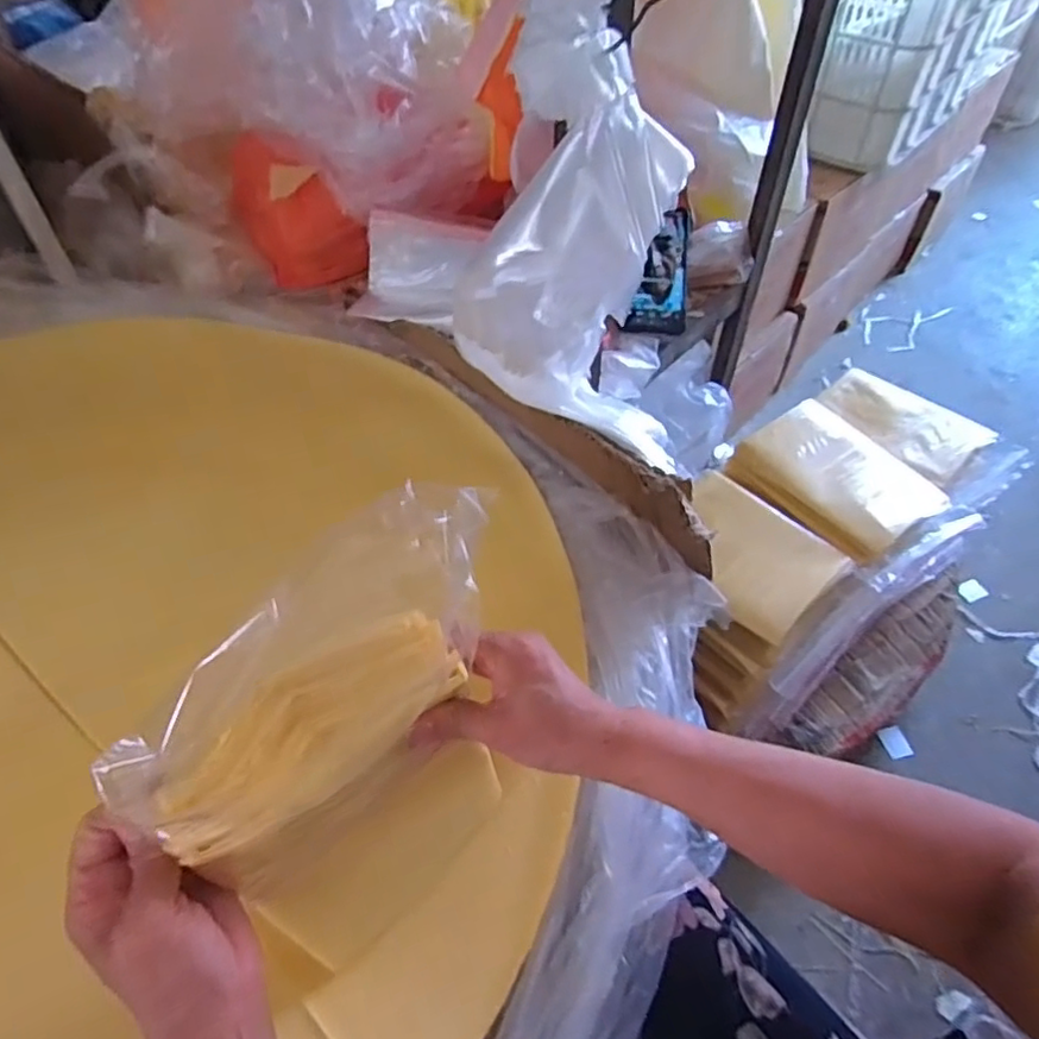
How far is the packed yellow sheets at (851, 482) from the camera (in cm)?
83.5
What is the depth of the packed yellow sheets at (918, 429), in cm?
93.2
